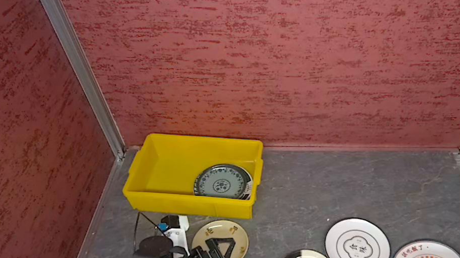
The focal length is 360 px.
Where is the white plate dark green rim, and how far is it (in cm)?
(247, 192), 110.5 cm
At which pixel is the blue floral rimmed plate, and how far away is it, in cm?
(214, 180), 113.8 cm
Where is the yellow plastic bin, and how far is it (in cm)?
(164, 169), 118.3 cm
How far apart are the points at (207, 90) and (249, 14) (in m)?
0.269
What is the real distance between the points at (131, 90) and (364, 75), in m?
0.698
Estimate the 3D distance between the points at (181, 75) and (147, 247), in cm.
60.8
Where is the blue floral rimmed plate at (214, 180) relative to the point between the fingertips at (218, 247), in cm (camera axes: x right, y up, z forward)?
-6.4, 15.3, 31.8
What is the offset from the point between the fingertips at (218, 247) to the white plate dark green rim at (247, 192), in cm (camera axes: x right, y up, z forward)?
3.9, 11.6, 28.5
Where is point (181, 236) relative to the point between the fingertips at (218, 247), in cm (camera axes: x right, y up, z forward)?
-6.3, 3.7, -7.8
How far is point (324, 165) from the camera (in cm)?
121.3
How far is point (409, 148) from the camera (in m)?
1.267
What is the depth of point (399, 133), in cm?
123.4
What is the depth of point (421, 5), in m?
0.904
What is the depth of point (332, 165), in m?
1.215
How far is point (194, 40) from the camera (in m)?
0.976
